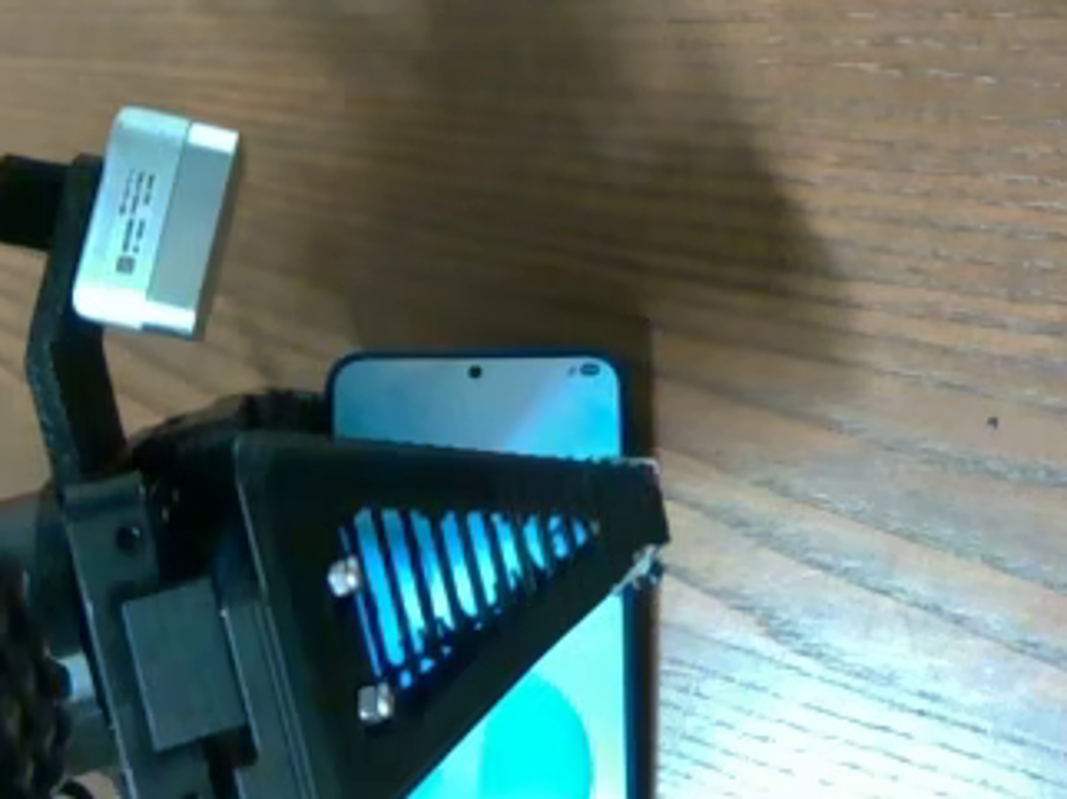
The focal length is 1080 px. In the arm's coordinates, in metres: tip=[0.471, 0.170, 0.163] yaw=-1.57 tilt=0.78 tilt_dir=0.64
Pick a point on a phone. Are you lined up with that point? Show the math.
Phone: at (538, 784)
Where the gripper would land if lowered straight down: (936, 516)
Gap right in the picture ≈ -0.089 m
Gap up in the picture ≈ -0.064 m
Picture right, in the arm's axes = (cos(yaw), sin(yaw)) = (cos(-1.57), sin(-1.57)) = (0.001, -1.000)
Picture up, in the arm's axes = (-sin(yaw), cos(yaw)) = (1.000, 0.001)
Move = gap right · picture right + gap up · picture up = -0.089 · (0.001, -1.000) + (-0.064) · (1.000, 0.001) = (-0.064, 0.089) m
New position = tip + move = (0.471, 0.170) + (-0.064, 0.089) = (0.407, 0.259) m
Length of the move = √((-0.064)² + 0.089²) = 0.110 m
Lined up (within 0.02 m)? 0.110 ≥ 0.02, so no
